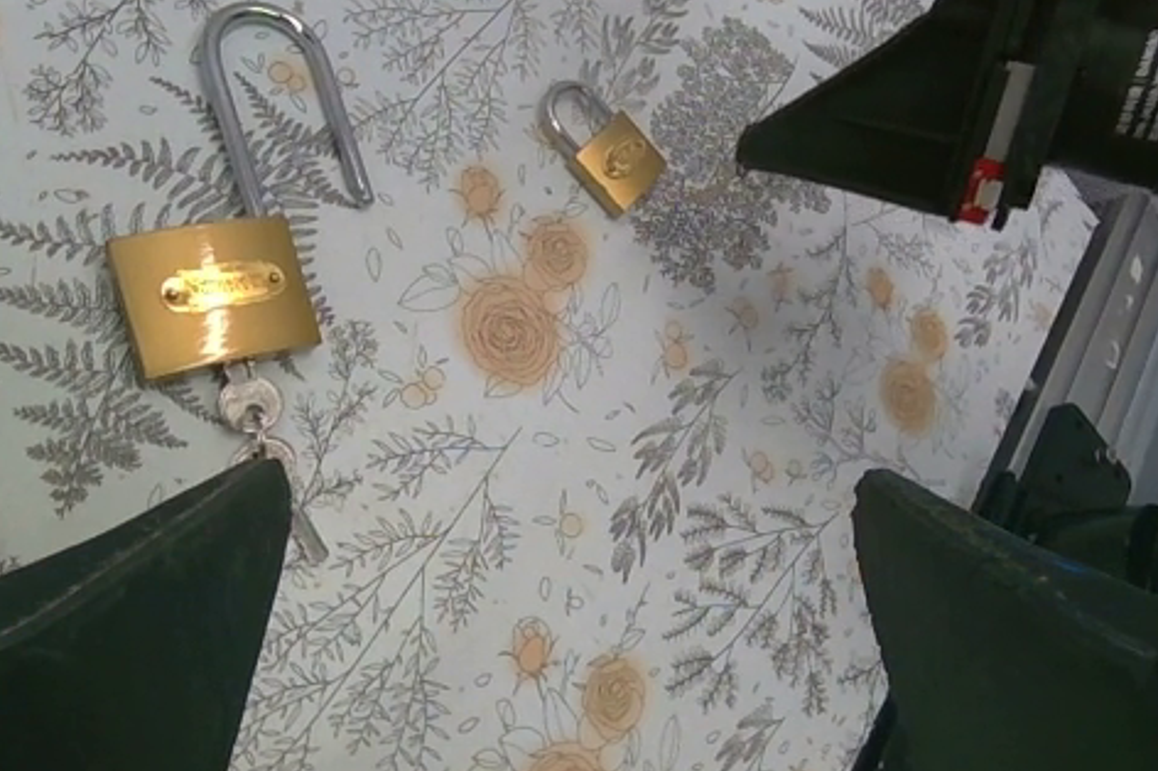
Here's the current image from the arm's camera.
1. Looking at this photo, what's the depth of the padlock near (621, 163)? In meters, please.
approx. 0.400 m
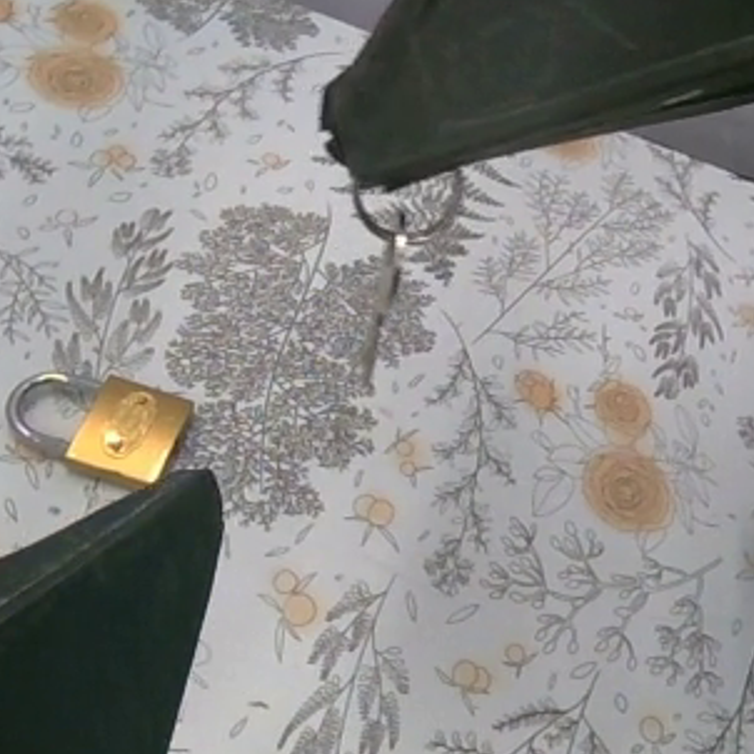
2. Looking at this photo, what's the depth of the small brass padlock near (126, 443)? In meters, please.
approx. 0.330 m
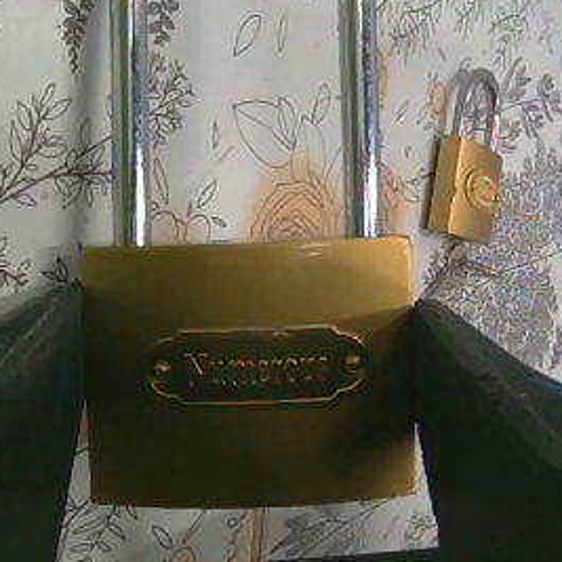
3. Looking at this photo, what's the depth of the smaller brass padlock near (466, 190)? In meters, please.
approx. 0.262 m
